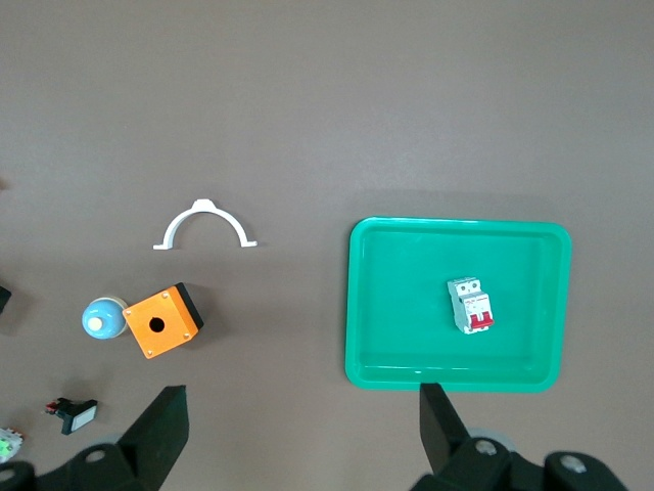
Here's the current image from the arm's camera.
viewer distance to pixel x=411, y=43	57 centimeters
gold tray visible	nope
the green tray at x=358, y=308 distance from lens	61 centimeters
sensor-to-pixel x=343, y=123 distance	59 centimeters
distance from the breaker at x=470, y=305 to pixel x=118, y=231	53 centimeters
